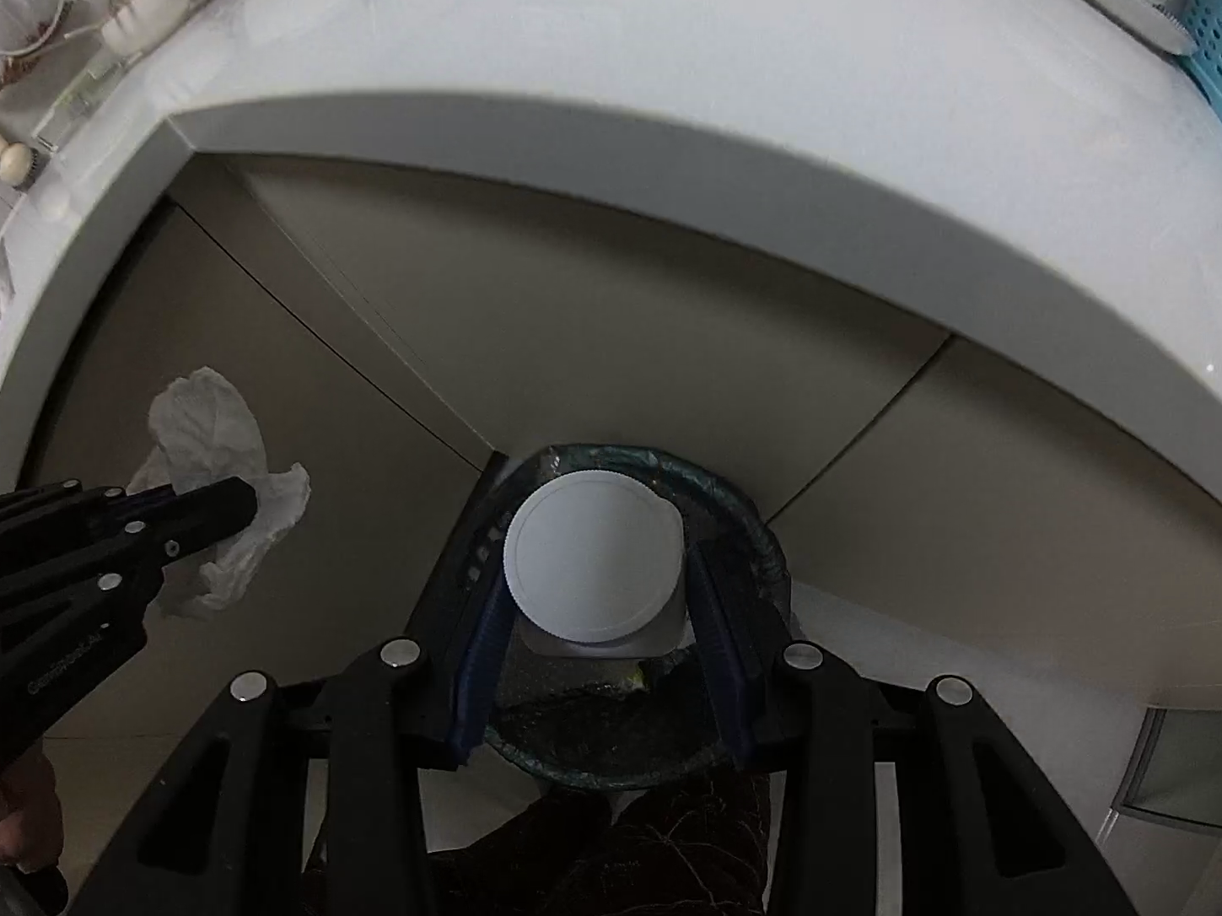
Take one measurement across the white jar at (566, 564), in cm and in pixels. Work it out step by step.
Real span ≈ 3.6 cm
Opposite edges: (503, 564), (684, 564)
Apparent span = 684 − 503 = 181 px
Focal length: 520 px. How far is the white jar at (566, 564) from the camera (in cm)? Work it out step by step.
Distance from the camera = focal length × real span / apparent span = 520 × 3.6 / 181 = 10.3 cm
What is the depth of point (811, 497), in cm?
35.2
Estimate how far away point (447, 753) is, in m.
0.062
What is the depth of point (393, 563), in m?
0.696
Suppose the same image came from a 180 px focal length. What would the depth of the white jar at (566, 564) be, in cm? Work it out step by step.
Distance from the camera = focal length × real span / apparent span = 180 × 3.6 / 181 = 3.6 cm
